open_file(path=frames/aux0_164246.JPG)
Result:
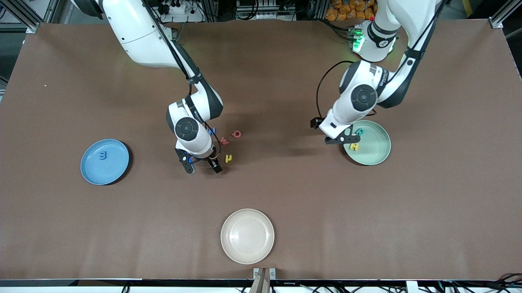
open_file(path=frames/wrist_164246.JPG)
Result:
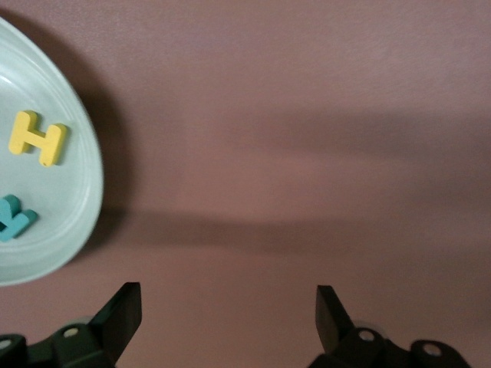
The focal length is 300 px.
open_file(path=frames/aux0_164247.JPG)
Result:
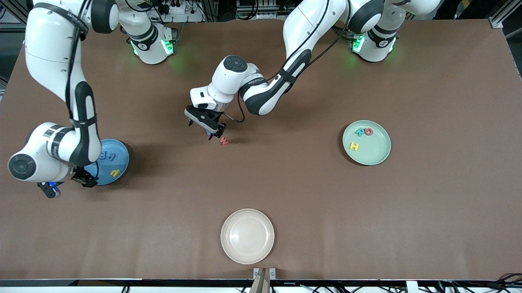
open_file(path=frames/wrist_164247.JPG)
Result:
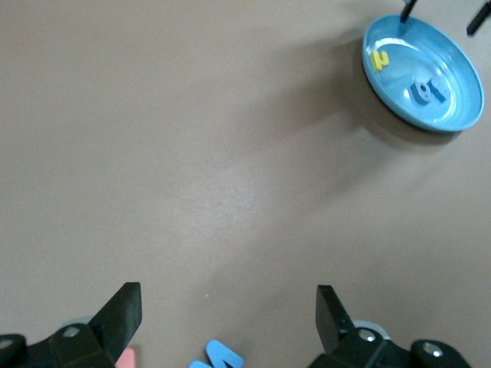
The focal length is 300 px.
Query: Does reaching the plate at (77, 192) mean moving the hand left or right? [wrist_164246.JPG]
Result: left
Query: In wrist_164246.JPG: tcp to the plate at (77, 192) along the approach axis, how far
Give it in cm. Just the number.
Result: 6.2
